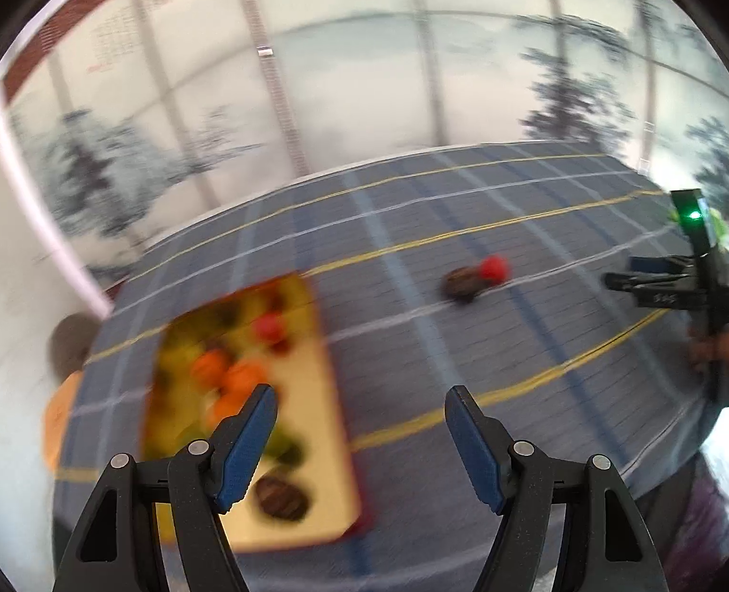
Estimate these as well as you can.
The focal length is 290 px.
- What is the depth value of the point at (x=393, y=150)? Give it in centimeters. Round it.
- The depth is 93 cm.
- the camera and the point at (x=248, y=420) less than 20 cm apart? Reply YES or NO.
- YES
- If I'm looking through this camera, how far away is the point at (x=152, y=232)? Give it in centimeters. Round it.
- I'd say 112 cm.
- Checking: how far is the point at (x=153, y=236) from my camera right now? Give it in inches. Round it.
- 45 in from the camera.
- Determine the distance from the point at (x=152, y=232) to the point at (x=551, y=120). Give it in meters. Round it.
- Roughly 1.76 m.
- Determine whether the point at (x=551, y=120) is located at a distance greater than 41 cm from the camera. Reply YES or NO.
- YES
